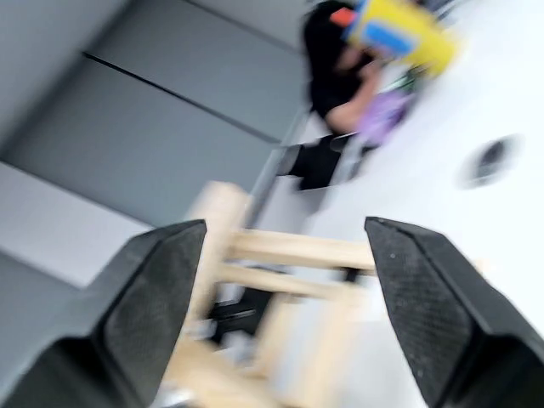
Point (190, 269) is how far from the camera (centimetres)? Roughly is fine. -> About 9 cm from the camera.
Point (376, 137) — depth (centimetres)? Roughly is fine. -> I'd estimate 62 cm.
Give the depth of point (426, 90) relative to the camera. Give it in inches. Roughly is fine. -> Approximately 21 in.
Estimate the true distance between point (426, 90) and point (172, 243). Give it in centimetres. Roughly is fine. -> Around 63 cm.
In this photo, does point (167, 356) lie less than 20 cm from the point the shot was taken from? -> yes
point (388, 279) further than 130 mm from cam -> no
